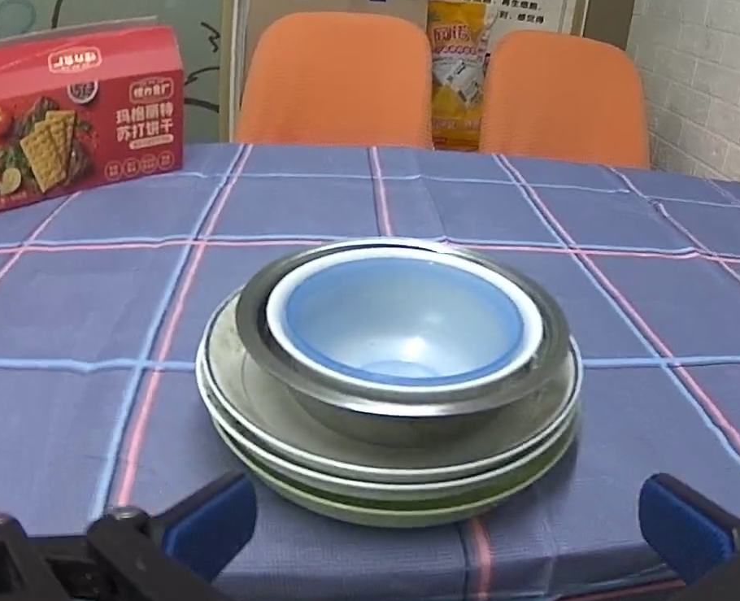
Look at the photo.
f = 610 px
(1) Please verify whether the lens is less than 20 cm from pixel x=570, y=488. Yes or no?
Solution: no
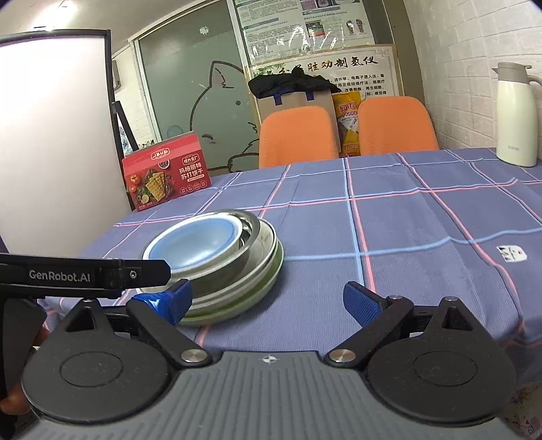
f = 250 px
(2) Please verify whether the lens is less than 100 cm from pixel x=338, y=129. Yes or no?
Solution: no
